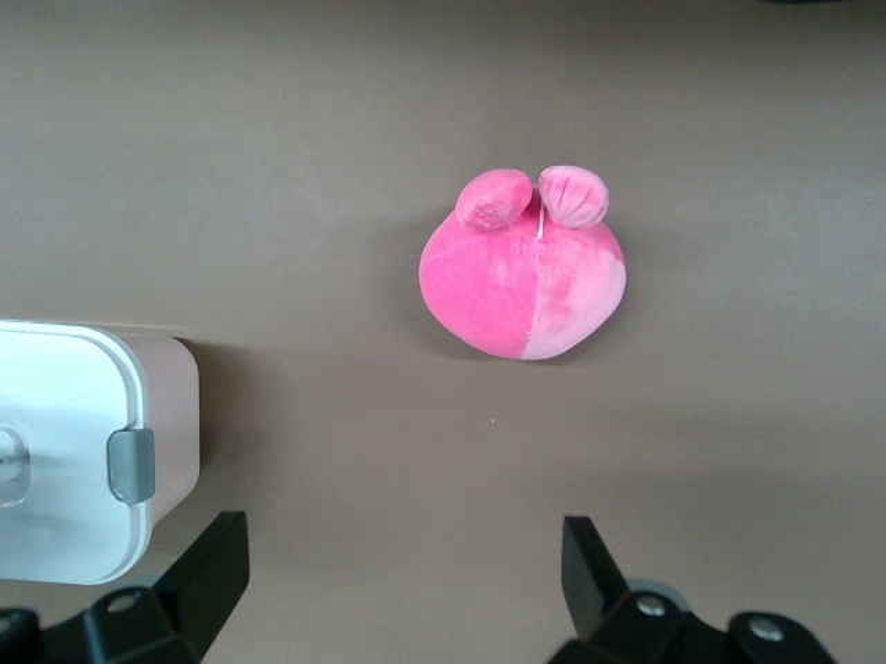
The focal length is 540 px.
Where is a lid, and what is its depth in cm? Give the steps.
Pixel: (75, 435)
Opposite edges: (76, 327), (76, 583)
Apparent span = 583 − 327 = 256 px
True span ≈ 23.2 cm
Distance from the camera = focal length × true span ÷ apparent span = 540 × 23.2 ÷ 256 = 48.9 cm
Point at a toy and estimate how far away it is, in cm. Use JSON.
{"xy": [521, 270], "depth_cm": 42.8}
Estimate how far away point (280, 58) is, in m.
0.567
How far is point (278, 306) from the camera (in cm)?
59.5
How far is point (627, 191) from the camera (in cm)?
54.9
